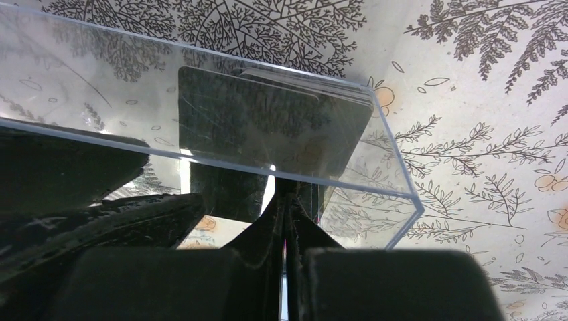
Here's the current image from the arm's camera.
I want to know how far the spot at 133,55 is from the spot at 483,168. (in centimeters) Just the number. 17.2
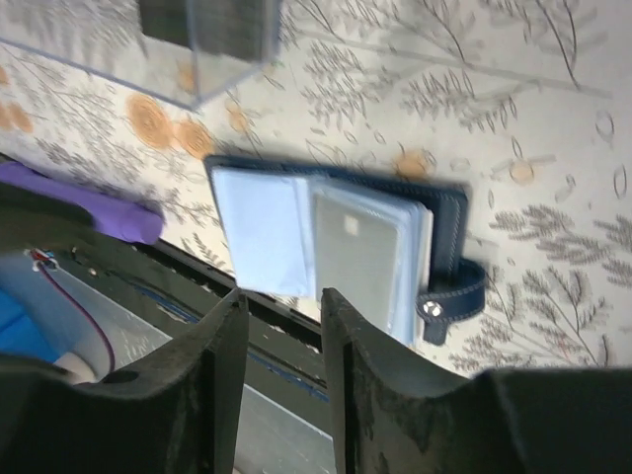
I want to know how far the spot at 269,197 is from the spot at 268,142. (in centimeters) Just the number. 3.3
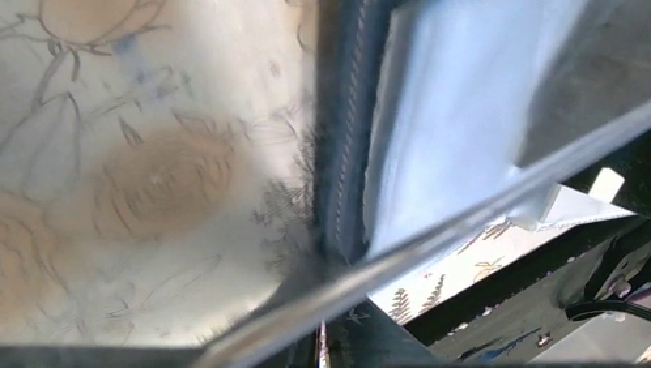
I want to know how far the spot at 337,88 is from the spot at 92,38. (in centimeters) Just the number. 4.8
